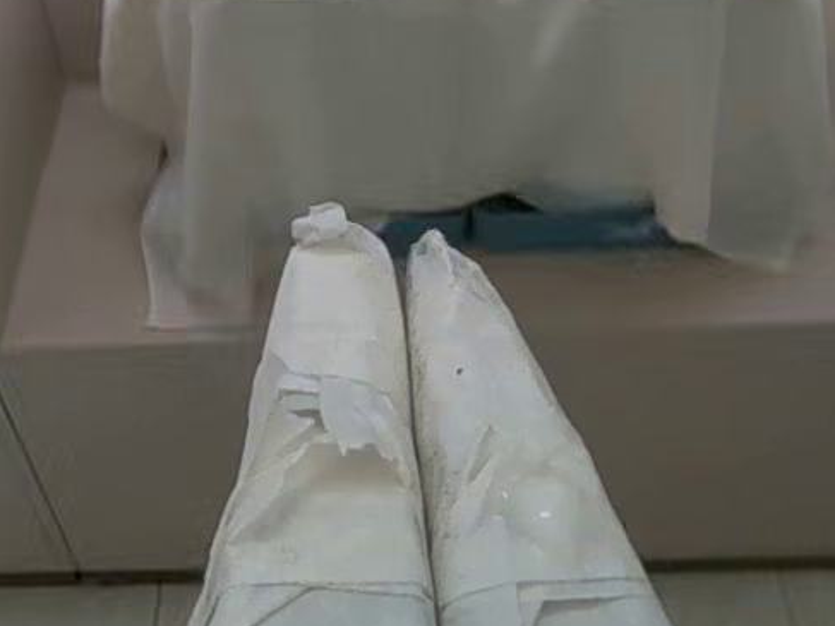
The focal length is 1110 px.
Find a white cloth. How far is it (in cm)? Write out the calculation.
Location: (438, 31)
Edges: (108, 102), (832, 55)
Apparent size = √((832 - 108)² + (102 - 55)²) = 726 px
Real size ≈ 55.6 cm
Distance from the camera = focal length × real size / apparent size = 1110 × 55.6 / 726 = 85.0 cm
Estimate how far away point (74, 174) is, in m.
1.02
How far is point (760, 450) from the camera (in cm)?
99.8
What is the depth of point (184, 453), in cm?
101.2
